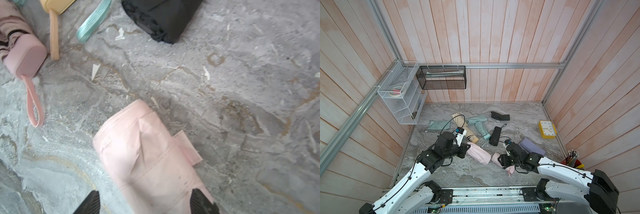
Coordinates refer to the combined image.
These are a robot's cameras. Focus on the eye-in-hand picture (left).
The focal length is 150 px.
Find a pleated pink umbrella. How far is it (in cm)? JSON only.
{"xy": [149, 157], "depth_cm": 11.5}
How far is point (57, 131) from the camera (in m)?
0.198
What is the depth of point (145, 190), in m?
0.115
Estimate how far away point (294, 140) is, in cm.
11.8
